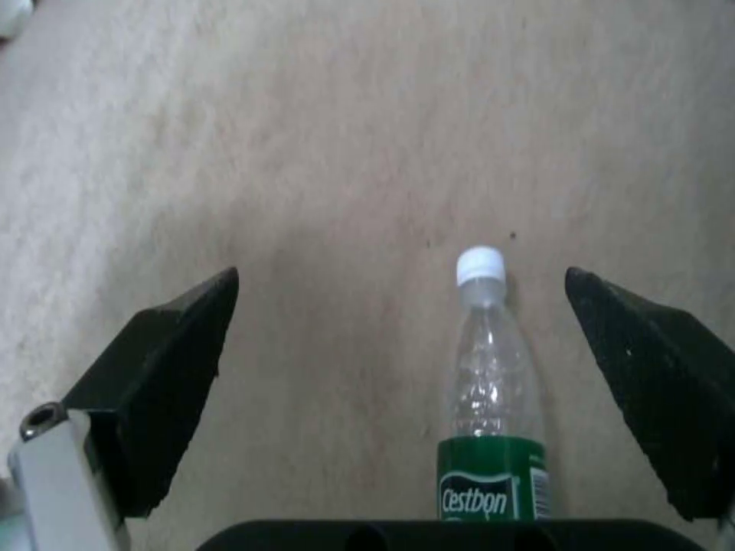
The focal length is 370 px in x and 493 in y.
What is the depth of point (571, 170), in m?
0.269
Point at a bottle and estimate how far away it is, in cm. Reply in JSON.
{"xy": [491, 458], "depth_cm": 19.3}
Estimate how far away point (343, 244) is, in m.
0.306
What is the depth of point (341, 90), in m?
0.364
